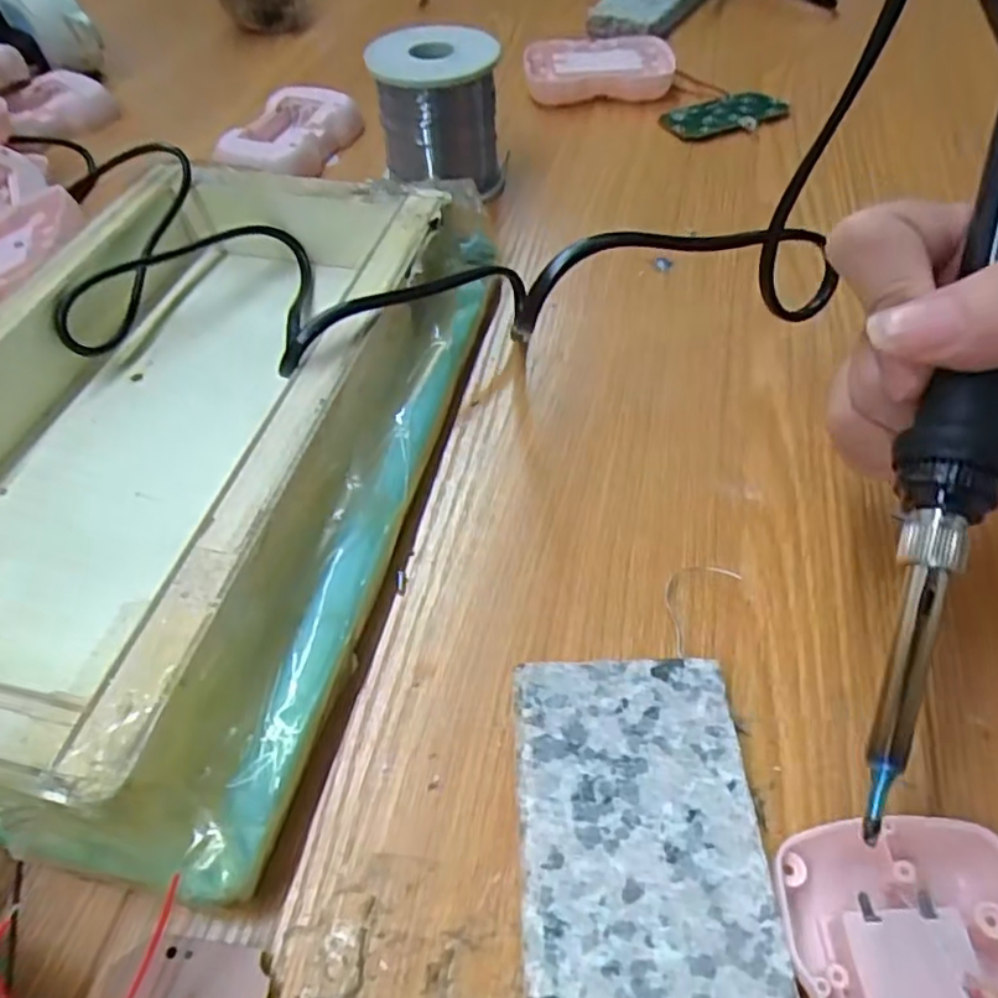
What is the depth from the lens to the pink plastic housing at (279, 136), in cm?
39.8
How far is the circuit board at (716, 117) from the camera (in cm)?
42.5
